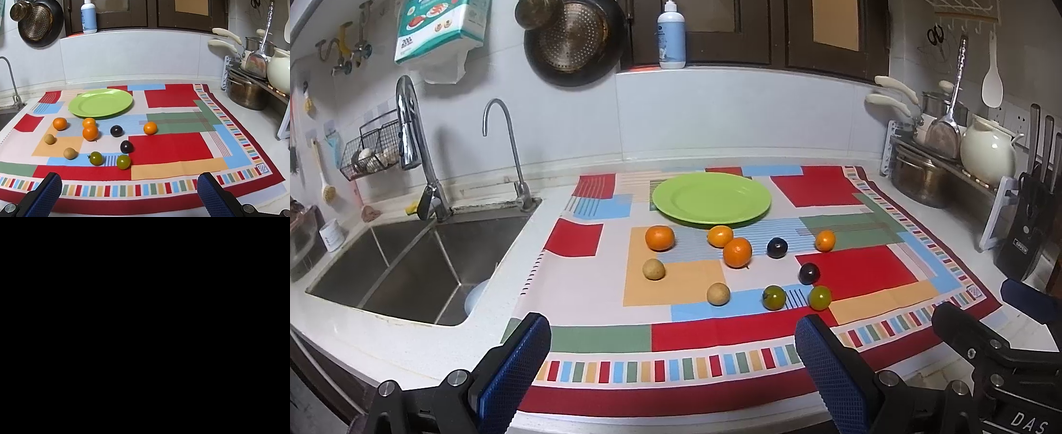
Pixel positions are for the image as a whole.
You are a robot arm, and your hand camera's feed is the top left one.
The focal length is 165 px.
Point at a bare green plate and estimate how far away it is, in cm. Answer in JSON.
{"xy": [100, 104], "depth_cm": 56.2}
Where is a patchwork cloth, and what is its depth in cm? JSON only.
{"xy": [169, 146], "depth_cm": 36.6}
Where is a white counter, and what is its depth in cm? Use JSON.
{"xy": [261, 125], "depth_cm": 41.7}
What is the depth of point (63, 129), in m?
0.443
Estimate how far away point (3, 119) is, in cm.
62.3
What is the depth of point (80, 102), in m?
0.565
